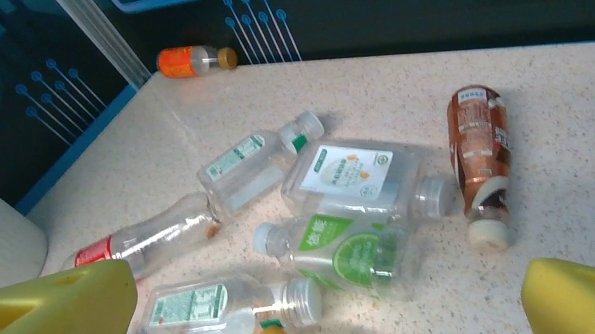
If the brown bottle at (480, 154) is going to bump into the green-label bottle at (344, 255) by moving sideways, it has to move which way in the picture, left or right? left
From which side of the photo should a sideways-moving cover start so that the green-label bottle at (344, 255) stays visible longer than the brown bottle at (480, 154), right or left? right
